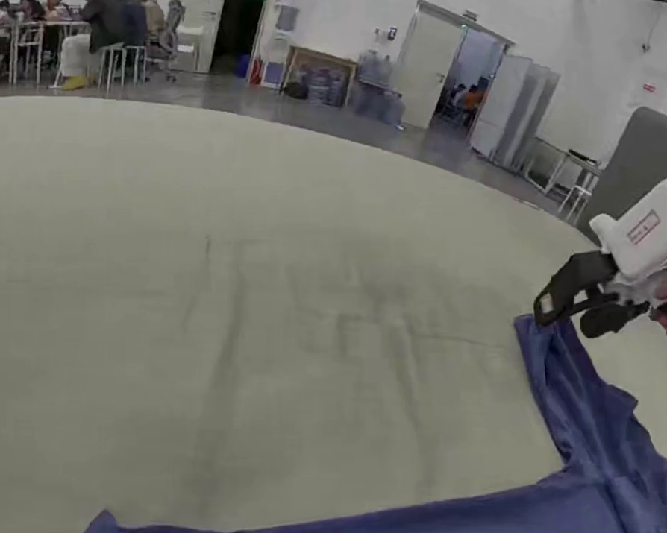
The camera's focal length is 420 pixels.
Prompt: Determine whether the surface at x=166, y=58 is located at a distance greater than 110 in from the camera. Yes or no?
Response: Yes.

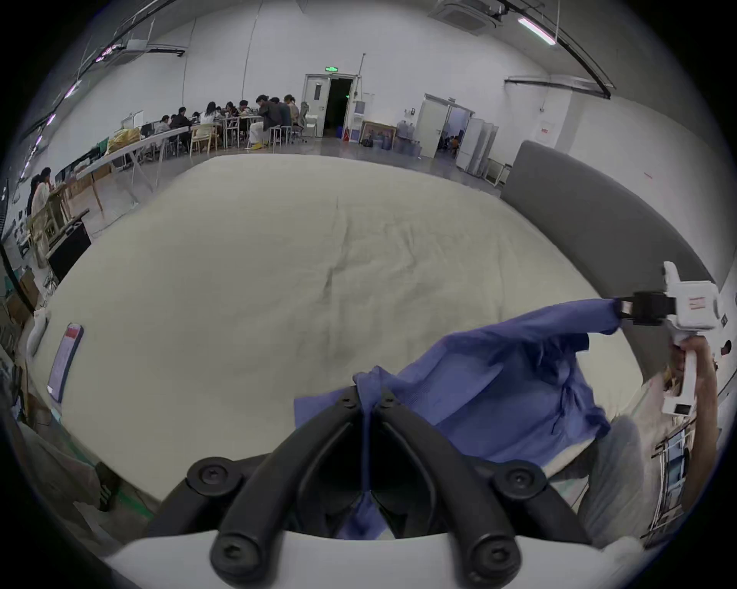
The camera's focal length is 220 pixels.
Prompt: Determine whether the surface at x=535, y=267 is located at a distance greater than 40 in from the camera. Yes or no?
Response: No.

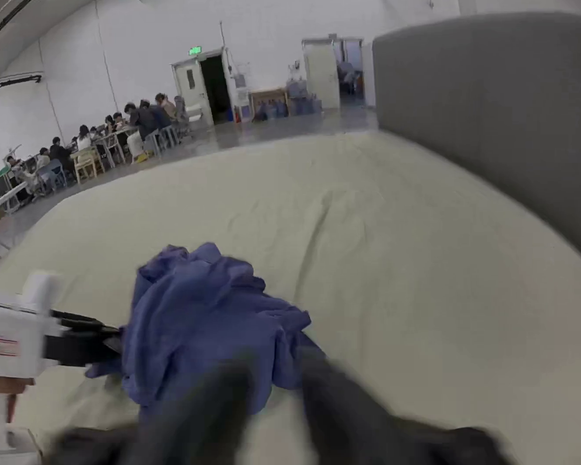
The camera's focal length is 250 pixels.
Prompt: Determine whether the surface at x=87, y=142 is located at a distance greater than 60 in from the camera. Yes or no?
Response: Yes.

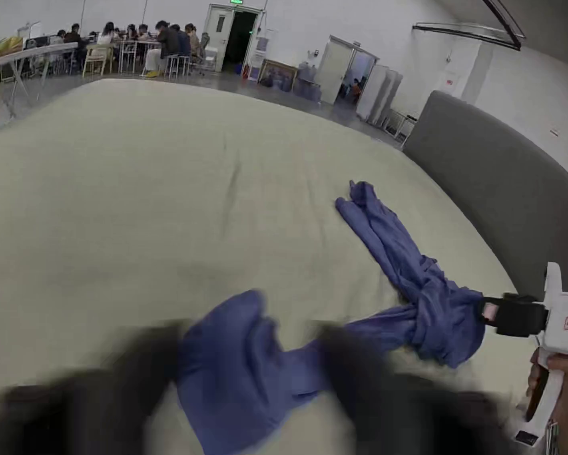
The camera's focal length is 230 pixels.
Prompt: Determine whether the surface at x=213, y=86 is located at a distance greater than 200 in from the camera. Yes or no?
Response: No.

